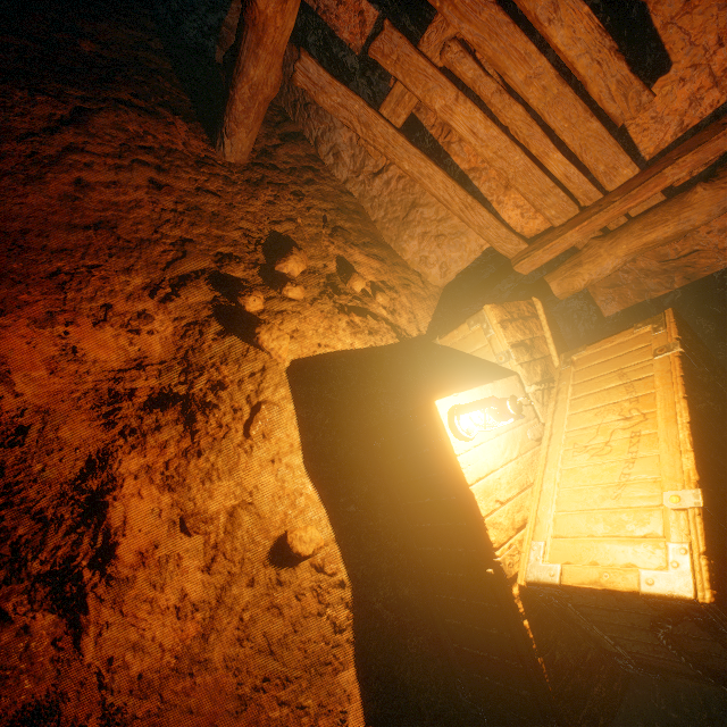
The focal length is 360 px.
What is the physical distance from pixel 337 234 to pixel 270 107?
160 centimetres

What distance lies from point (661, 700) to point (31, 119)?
6.32m

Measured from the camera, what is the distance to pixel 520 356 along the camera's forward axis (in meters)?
2.97

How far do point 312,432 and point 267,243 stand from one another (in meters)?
1.83

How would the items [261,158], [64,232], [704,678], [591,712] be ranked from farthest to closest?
1. [261,158]
2. [64,232]
3. [591,712]
4. [704,678]

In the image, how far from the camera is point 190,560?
2102 millimetres

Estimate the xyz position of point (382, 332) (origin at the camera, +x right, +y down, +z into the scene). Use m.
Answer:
(0.18, -0.29, 3.39)

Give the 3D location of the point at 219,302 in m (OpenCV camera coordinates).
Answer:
(-1.10, -0.47, 2.79)

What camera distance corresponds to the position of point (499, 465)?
2.37 meters

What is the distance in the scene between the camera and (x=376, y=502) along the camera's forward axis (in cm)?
273

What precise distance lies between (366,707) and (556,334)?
3276mm

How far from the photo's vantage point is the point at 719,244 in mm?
3502

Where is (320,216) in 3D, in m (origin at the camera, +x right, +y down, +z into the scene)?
(-0.44, -1.54, 3.79)

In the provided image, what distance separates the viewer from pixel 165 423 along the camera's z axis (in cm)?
231

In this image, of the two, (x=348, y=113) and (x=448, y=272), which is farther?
(x=448, y=272)

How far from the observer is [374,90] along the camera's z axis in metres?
3.52

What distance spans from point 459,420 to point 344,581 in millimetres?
1301

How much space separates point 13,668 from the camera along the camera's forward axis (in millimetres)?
1629

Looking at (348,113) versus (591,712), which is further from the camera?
(348,113)

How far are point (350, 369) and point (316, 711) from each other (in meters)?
2.24

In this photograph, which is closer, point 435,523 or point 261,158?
point 435,523

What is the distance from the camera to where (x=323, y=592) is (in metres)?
2.34

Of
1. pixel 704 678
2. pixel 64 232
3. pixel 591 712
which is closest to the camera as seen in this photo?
pixel 704 678
